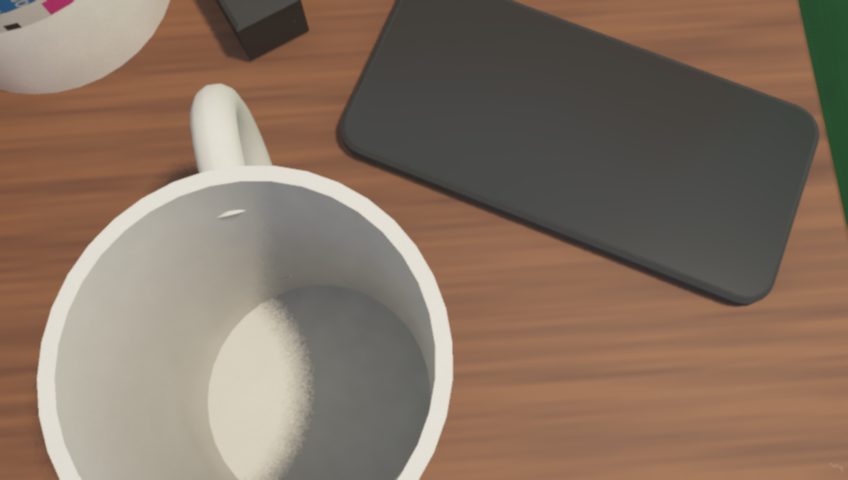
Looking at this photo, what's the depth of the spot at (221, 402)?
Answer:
around 24.0 cm
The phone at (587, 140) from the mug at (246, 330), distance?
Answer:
around 12.3 cm
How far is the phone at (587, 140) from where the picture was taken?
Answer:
around 25.6 cm
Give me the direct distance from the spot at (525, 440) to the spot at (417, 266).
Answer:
around 11.6 cm
